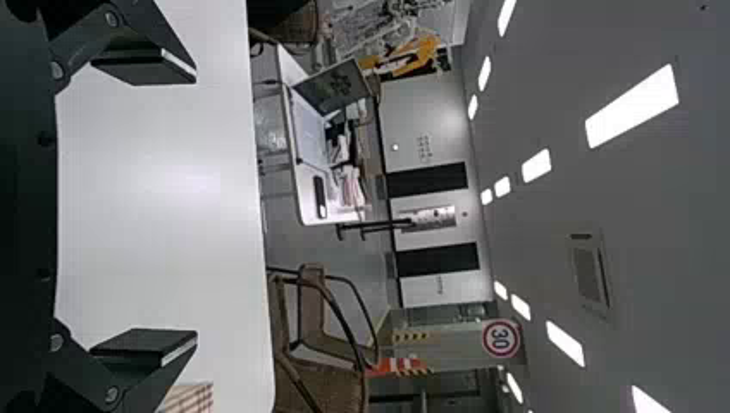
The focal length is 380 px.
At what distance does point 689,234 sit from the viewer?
233.8 cm

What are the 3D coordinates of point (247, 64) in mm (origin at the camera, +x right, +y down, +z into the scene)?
(-221, -251, 665)

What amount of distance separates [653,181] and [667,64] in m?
0.794

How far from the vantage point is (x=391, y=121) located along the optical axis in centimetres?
883.2

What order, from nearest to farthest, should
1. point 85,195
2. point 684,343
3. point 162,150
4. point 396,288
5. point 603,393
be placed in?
point 85,195
point 162,150
point 684,343
point 603,393
point 396,288

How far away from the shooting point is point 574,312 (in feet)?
14.435

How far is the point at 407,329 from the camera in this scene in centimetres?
780.7

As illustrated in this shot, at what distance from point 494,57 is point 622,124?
4120 millimetres

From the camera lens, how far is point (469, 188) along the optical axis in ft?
29.230

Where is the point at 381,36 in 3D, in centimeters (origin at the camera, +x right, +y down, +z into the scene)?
(12.9, -207.1, 459.3)

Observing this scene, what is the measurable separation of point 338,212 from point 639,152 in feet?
8.007

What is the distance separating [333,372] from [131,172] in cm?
141.1

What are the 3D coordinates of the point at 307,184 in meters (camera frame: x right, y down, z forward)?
(-0.214, -0.067, 1.260)

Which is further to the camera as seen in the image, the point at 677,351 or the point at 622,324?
the point at 622,324

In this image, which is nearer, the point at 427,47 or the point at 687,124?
the point at 687,124

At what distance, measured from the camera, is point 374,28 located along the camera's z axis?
4307 millimetres

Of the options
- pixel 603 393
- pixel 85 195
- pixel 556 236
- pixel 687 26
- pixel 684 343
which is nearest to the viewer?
pixel 85 195

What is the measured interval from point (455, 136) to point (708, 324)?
22.653 feet

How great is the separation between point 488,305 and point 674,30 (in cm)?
789.1

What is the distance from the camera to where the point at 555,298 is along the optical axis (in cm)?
501.9

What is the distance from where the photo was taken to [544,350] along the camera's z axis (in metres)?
5.791

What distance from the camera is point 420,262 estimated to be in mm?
9154

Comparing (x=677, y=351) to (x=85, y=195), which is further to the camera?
(x=677, y=351)
